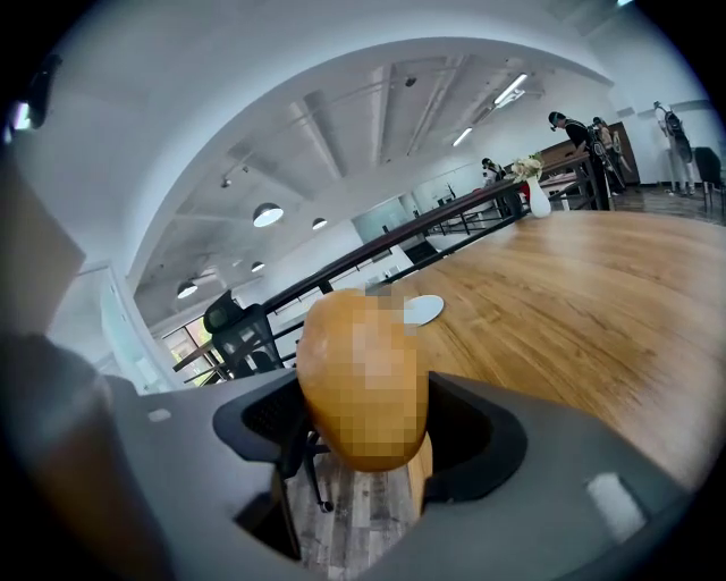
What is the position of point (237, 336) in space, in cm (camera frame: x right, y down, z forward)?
(-72.9, 27.7, 82.5)

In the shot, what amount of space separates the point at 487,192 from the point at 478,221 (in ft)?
9.953

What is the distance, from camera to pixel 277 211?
2460 millimetres

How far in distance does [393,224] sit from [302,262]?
141.30 inches

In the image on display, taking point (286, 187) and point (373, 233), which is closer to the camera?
point (286, 187)

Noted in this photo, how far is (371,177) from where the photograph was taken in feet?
17.263

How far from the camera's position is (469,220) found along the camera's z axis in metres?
3.410

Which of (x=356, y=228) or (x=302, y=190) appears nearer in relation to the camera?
(x=302, y=190)

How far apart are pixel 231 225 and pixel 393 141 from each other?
537.1 centimetres

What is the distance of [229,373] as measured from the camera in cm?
121.8

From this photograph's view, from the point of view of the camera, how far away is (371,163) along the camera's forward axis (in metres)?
5.043

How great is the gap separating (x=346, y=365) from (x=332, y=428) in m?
0.031

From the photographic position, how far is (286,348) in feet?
17.961

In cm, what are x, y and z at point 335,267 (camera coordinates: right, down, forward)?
(-16.5, -11.2, 91.8)

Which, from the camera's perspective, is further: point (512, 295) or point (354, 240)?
point (354, 240)

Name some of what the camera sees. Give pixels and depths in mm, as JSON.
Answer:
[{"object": "food", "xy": [364, 381], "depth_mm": 64}]

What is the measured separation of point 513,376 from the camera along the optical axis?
0.187m

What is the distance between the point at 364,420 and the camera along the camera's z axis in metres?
0.061
